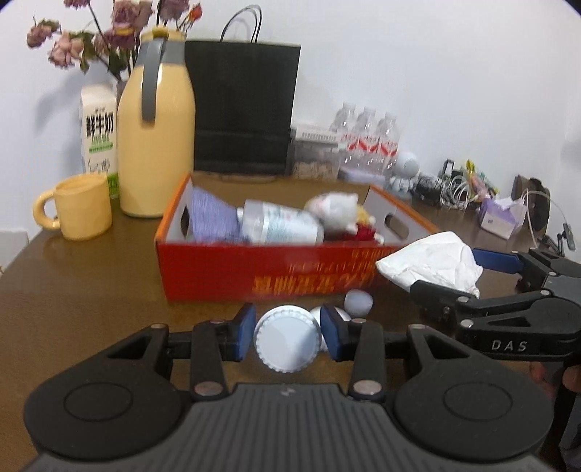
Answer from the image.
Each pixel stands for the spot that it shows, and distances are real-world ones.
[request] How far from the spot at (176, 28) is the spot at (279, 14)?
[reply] 27.4 cm
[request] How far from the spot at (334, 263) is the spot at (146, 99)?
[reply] 32.3 cm
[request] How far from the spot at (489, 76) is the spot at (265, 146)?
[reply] 86.6 cm
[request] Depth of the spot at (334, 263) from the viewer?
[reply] 25.8 cm
